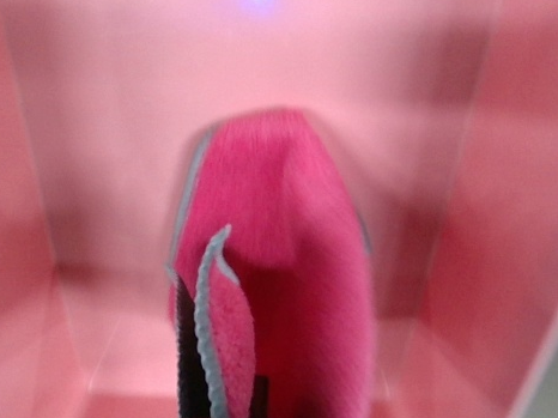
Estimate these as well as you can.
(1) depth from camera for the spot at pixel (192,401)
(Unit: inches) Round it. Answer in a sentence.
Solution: The distance from the camera to the spot at pixel (192,401) is 5 in.
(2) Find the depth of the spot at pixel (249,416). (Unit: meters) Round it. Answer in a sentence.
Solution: The range from the camera to the spot at pixel (249,416) is 0.13 m.
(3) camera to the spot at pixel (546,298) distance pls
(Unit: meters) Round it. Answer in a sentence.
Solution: Looking through the camera, the spot at pixel (546,298) is about 0.17 m away.
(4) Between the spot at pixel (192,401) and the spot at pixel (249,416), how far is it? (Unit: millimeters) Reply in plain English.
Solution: Straight-line distance, the spot at pixel (249,416) to the spot at pixel (192,401): 19 mm.
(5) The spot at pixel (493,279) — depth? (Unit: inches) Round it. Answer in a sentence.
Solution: The camera is separated from the spot at pixel (493,279) by 8 in.
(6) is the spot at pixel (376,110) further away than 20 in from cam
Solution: No.
